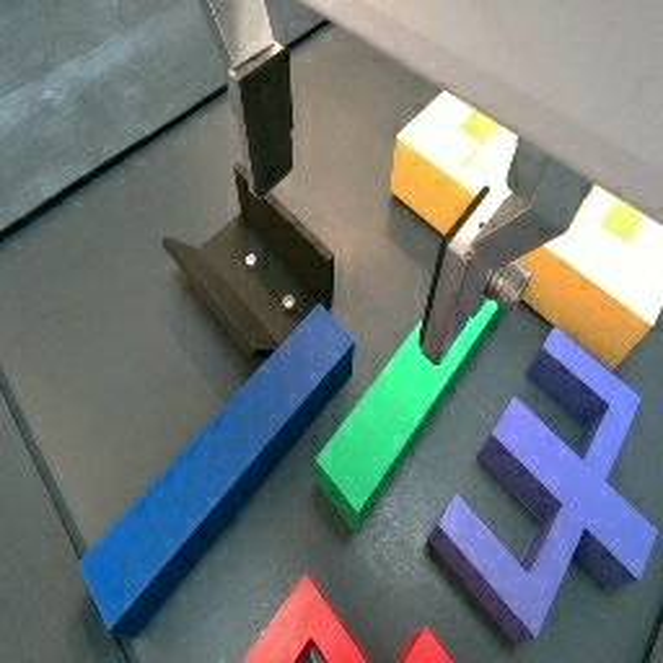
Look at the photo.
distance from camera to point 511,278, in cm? 11.6 cm
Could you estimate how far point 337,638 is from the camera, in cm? 22.1 cm
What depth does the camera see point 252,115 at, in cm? 15.2 cm
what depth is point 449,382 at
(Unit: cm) 29.1 cm
